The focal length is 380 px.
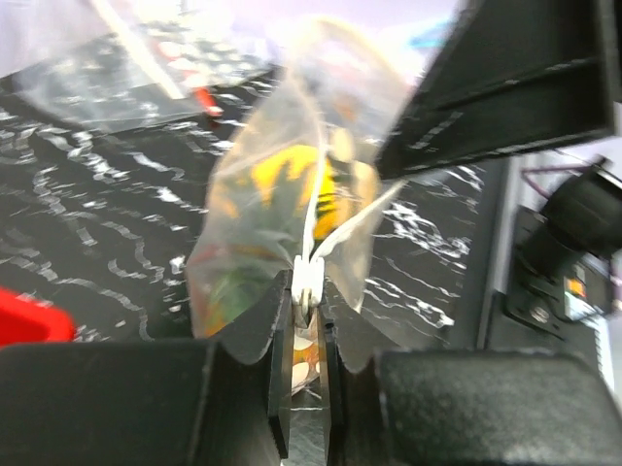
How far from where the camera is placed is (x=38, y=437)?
0.096 feet

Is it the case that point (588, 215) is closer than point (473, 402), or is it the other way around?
point (473, 402)

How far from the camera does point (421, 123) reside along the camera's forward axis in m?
0.146

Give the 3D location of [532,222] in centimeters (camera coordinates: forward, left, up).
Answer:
(52.1, -30.4, 1.9)

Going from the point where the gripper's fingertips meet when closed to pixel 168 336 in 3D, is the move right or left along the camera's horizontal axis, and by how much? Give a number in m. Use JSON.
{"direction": "left", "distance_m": 0.130}

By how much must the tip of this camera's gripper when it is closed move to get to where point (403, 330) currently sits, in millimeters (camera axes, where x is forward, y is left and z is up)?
(241, -96, -78)

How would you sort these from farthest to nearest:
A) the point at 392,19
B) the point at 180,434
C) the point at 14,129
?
1. the point at 392,19
2. the point at 14,129
3. the point at 180,434

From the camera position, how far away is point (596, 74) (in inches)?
4.58

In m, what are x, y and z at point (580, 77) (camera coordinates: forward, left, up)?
(0.121, -0.086, 0.051)

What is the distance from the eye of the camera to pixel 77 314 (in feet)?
1.132

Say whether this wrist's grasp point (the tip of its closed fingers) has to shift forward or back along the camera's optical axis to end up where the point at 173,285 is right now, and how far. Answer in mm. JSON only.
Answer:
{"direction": "forward", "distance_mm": 231}

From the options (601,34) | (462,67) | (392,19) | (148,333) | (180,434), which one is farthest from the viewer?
(392,19)

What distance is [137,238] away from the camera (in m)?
0.409

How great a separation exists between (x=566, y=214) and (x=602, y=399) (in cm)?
42.7

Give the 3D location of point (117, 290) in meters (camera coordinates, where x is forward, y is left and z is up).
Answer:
(0.366, 0.190, -0.053)

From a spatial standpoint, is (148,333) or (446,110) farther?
(148,333)

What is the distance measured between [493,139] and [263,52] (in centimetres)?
66.2

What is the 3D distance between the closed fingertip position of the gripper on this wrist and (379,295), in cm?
27.8

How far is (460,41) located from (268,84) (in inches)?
22.71

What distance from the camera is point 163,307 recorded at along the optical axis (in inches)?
14.29

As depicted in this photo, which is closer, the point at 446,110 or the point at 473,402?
the point at 473,402

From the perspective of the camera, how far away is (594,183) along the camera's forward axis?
1.205 feet

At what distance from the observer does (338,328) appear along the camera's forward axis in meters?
0.091

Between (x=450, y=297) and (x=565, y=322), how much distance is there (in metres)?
0.132

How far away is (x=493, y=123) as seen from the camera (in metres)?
0.136

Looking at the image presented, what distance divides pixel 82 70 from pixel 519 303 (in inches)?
25.42

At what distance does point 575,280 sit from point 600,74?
44.8 centimetres
